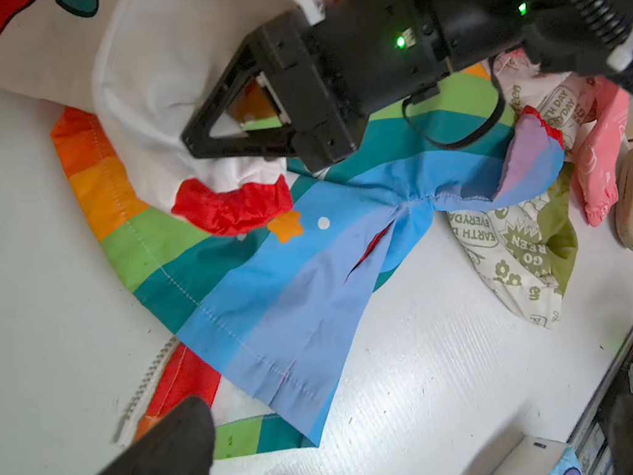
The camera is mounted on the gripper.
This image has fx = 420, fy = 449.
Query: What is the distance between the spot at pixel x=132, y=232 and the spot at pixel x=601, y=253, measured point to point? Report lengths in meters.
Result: 0.549 m
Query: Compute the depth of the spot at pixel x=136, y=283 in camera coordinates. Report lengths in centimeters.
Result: 30.0 cm
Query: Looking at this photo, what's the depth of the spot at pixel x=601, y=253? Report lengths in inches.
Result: 20.2 in
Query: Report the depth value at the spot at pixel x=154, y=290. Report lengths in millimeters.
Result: 303 mm
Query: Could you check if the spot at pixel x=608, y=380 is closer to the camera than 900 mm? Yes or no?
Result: yes
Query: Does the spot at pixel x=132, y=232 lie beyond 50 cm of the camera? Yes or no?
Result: no
